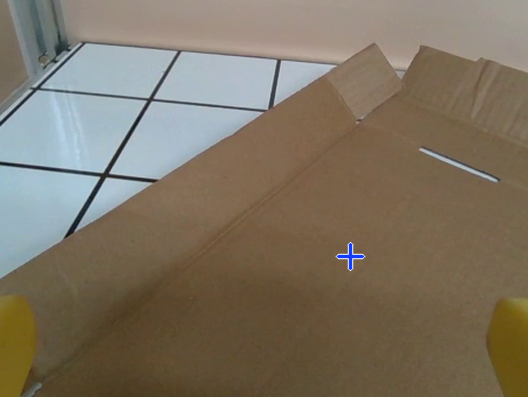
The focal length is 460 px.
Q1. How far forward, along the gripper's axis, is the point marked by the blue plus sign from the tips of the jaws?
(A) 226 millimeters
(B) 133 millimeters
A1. (B)

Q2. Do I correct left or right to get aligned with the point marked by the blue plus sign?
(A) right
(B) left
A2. (A)

